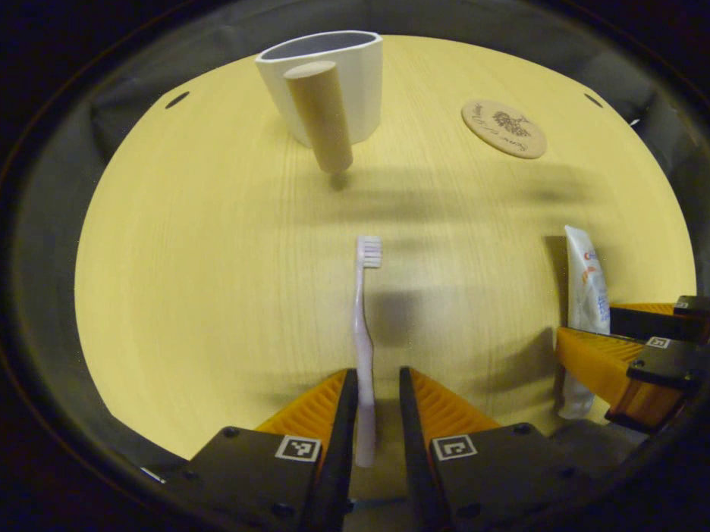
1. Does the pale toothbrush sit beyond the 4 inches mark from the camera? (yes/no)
yes
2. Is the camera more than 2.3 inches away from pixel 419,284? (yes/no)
yes
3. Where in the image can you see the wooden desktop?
203,259
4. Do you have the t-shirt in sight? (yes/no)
no
